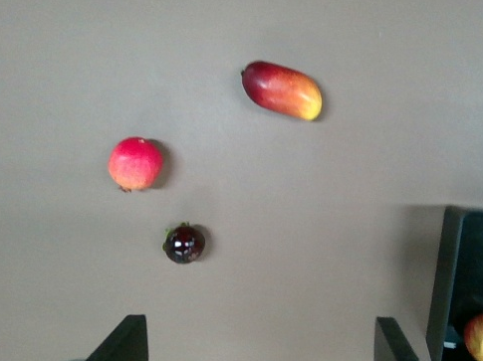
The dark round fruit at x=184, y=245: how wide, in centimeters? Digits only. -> 5.9
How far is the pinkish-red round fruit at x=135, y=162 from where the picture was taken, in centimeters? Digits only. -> 55.5
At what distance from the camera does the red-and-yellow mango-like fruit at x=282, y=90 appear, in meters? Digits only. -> 0.528
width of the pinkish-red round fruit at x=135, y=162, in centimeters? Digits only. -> 7.8
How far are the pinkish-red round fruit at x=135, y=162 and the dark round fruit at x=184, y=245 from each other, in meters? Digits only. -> 0.141
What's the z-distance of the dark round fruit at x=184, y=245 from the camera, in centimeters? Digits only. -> 58.2
